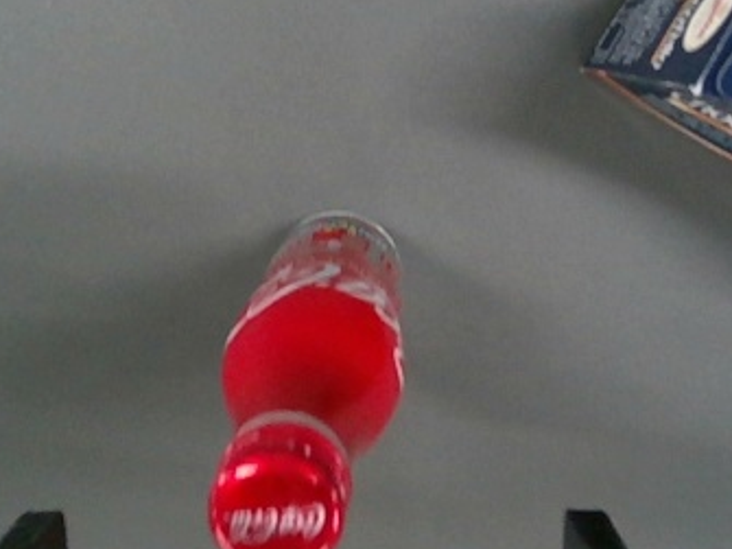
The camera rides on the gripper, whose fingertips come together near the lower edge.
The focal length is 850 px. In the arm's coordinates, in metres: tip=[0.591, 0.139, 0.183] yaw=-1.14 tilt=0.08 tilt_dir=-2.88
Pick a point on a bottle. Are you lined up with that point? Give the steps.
Bottle: pixel (313, 355)
Where the gripper would land: (313, 484)
Error right in the image ≈ -0.003 m
Error up in the image ≈ 0.009 m
Image right, in the arm's axes = (cos(yaw), sin(yaw)) = (cos(-1.14), sin(-1.14)) = (0.418, -0.909)
Image up, in the arm's axes = (-sin(yaw), cos(yaw)) = (0.909, 0.418)
Move = error right · image right + error up · image up = -0.003 · (0.418, -0.909) + 0.009 · (0.909, 0.418) = (0.007, 0.006) m
New position = tip + move = (0.591, 0.139) + (0.007, 0.006) = (0.598, 0.145) m
Length of the move = √(0.007² + 0.006²) = 0.009 m
Lined up (within 0.02 m)? 0.009 < 0.02, so yes
